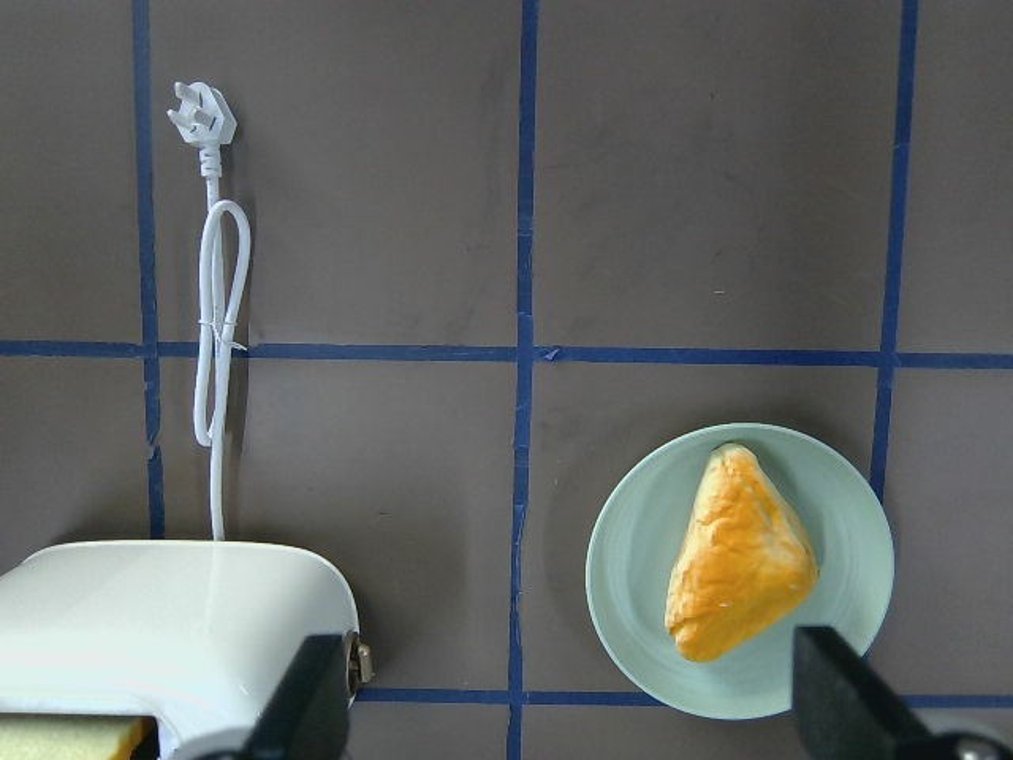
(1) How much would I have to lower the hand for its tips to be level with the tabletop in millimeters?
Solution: 327
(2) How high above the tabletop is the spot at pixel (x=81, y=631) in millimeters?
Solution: 129
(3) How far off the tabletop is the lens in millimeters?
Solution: 478
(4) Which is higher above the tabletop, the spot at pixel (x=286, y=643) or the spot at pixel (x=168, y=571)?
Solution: spot at pixel (x=286, y=643)
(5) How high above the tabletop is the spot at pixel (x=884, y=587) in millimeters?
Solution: 21
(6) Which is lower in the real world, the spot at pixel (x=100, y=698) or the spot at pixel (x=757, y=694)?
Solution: spot at pixel (x=757, y=694)
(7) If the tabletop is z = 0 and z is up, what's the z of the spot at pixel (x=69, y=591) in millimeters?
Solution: 83
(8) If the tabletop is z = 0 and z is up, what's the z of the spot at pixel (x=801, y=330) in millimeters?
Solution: 0
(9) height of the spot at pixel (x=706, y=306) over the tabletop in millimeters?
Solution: 0
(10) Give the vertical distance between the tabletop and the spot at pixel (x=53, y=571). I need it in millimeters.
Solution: 57
